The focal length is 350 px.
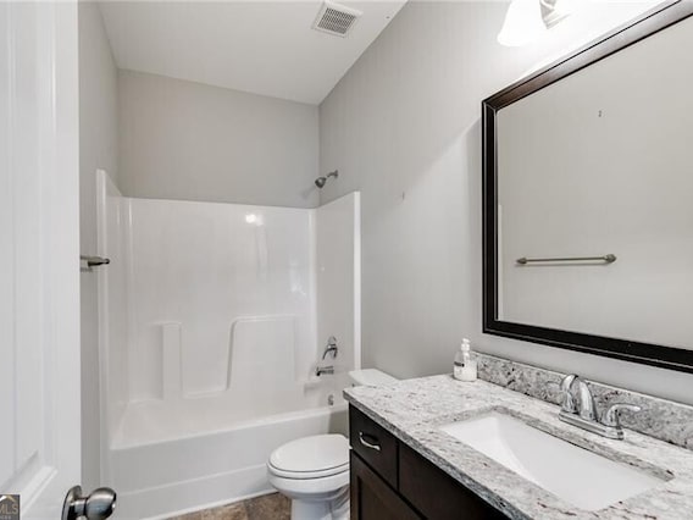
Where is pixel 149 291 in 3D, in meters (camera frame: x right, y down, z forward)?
(-1.38, 0.22, 2.37)

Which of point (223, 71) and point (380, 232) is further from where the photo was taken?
point (223, 71)

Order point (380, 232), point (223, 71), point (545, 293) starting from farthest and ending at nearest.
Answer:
point (223, 71) → point (380, 232) → point (545, 293)

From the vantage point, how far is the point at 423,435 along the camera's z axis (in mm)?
870

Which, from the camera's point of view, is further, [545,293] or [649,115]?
[545,293]

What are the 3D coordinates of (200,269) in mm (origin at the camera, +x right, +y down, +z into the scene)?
(-1084, 68, 2530)

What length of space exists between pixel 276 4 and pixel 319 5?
0.22m

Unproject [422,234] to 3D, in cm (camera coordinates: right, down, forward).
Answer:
(36, -12, 168)

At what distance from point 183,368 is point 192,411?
0.31 m

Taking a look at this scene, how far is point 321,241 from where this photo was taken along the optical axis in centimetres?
277

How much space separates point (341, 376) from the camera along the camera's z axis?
2.36 m

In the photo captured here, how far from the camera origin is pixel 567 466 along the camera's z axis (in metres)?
0.87

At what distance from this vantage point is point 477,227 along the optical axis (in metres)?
1.39

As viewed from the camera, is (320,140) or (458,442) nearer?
(458,442)

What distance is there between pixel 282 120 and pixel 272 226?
89cm

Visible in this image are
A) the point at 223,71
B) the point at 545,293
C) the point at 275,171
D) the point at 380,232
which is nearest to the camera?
the point at 545,293

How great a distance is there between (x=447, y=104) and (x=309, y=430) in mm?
1952

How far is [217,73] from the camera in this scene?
7.98 ft

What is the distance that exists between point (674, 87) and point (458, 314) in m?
0.94

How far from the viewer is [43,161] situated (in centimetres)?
52

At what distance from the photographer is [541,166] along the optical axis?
3.83 feet

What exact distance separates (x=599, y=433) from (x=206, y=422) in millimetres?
2321

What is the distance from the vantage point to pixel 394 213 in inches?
74.2
